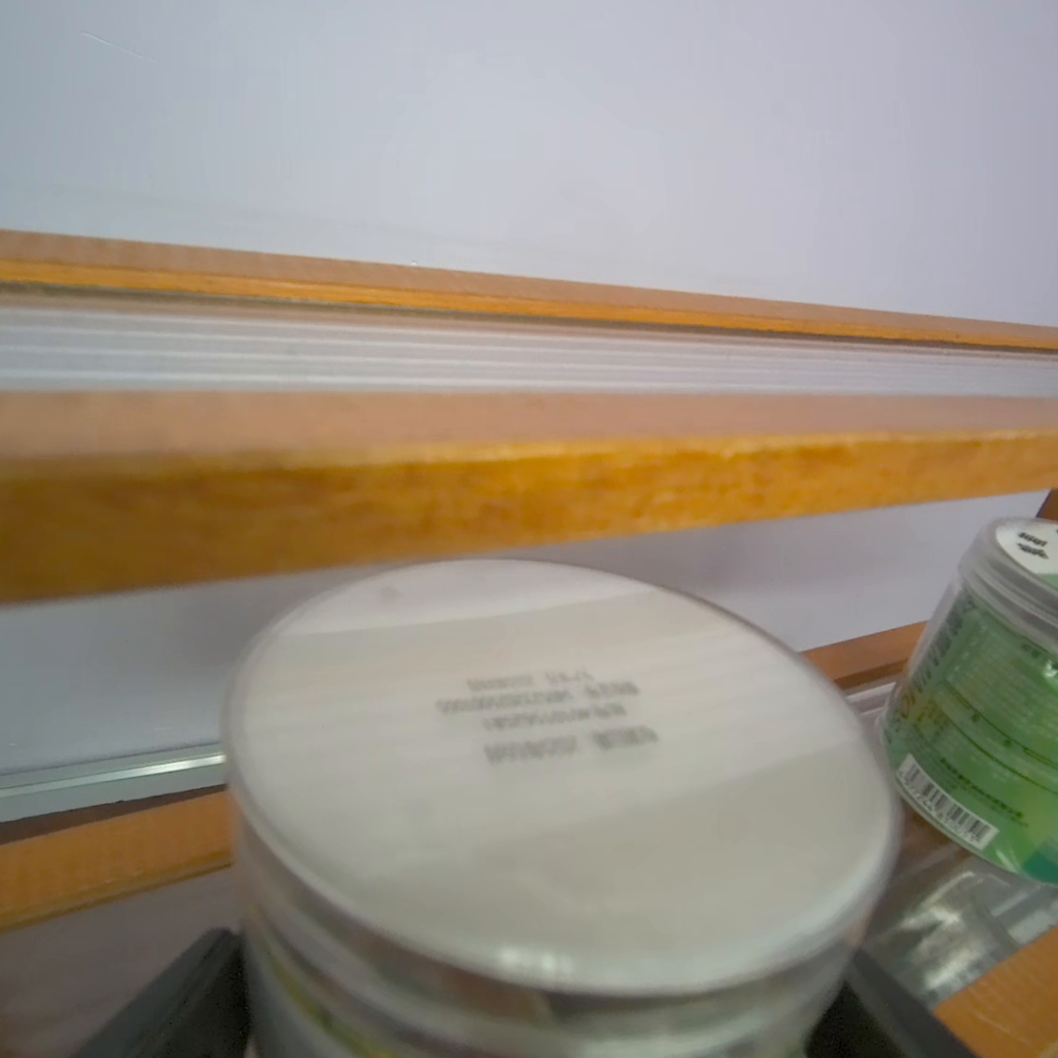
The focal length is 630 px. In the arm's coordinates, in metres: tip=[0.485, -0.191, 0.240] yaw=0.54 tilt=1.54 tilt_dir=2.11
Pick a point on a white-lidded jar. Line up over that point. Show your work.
White-lidded jar: pixel (550, 783)
Spot straight below the gripper: (518, 942)
Error right in the picture ~ 0.000 m
Error up in the picture ~ -0.002 m
Picture right, in the arm's axes = (cos(yaw), sin(yaw)) = (cos(0.54), sin(0.54)) = (0.858, 0.514)
Picture up, in the arm's axes = (-sin(yaw), cos(yaw)) = (-0.514, 0.858)
Move = error right * picture right + error up * picture up = 0.000 * (0.858, 0.514) + (-0.002) * (-0.514, 0.858) = (0.001, -0.002) m
New position = tip + move = (0.485, -0.191) + (0.001, -0.002) = (0.486, -0.193) m
Length of the move = sqrt(0.001**2 + (-0.002)**2) = 0.002 m
Lined up already (within 0.02 m)? 0.002 < 0.02, so yes
